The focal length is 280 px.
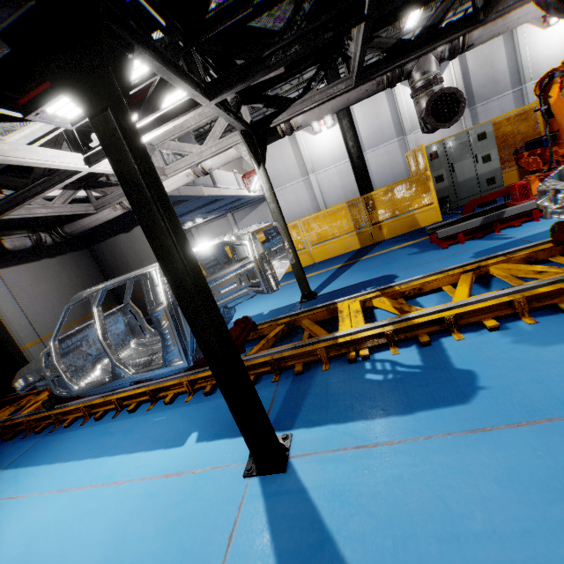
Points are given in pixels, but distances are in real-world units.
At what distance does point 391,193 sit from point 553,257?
5.31 meters

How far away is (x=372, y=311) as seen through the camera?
430 centimetres

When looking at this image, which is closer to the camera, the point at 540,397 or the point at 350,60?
the point at 540,397

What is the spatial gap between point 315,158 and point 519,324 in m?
23.3

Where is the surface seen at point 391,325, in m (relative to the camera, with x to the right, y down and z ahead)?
(1.26, 0.50, 3.25)

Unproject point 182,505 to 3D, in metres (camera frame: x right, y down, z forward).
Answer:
(-0.79, 1.78, 2.25)

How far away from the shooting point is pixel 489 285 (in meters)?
3.73

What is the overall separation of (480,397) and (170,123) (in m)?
4.38

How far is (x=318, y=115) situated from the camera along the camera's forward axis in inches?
207

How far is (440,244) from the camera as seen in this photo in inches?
232

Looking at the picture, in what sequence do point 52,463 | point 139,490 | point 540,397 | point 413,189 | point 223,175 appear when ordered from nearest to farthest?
point 540,397, point 139,490, point 52,463, point 413,189, point 223,175

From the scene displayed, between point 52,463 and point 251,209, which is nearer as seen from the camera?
point 52,463

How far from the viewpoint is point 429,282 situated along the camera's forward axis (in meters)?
4.07

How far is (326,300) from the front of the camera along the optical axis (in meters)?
5.55

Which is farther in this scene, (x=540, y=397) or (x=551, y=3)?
(x=540, y=397)

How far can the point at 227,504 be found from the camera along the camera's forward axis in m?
2.11

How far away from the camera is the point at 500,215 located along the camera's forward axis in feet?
17.9

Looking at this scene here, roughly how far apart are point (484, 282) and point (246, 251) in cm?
329

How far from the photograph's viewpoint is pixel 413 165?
30.7 feet

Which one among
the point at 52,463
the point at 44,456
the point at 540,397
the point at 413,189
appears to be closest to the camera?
the point at 540,397

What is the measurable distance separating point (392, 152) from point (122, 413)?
24.6 meters

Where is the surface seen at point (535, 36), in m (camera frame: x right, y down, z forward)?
(17.01, -16.48, 18.94)

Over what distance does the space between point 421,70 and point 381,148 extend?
19.9 m
